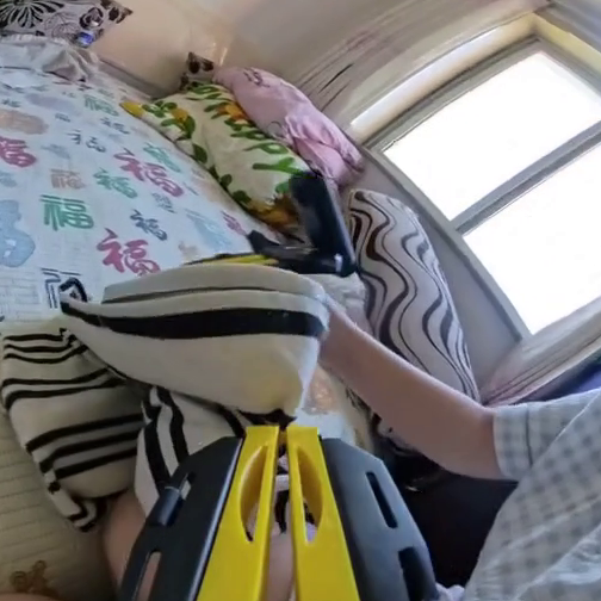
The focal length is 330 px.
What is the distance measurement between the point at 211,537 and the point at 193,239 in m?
0.801

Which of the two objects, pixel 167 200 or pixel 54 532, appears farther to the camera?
pixel 167 200

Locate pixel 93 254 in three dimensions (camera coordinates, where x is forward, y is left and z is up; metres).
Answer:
(0.496, 0.330, 0.096)

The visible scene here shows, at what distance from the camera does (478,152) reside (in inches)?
70.83

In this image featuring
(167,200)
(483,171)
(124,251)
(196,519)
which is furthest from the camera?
(483,171)

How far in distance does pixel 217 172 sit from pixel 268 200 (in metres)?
0.264

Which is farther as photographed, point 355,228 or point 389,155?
point 389,155

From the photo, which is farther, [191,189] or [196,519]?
[191,189]

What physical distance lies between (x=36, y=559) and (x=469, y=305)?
1.561 m

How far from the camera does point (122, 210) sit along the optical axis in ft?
2.136

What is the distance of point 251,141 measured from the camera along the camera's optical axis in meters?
1.431

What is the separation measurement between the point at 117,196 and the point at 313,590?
0.801 metres

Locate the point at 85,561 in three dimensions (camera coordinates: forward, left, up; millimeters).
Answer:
(196, 200, -217)

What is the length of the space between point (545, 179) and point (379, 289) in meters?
1.340

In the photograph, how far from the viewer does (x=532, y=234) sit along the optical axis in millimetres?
1516

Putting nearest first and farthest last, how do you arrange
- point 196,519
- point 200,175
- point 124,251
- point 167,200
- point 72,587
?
point 196,519
point 72,587
point 124,251
point 167,200
point 200,175

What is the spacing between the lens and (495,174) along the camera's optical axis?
170.4 cm

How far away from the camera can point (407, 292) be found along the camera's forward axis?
3.322 feet

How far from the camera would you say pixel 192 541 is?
0.060m

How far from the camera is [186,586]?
0.049m

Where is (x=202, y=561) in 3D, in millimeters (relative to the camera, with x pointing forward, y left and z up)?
(56, 22, -56)

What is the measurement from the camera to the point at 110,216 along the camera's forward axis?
0.606 m

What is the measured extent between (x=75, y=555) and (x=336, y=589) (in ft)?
0.979
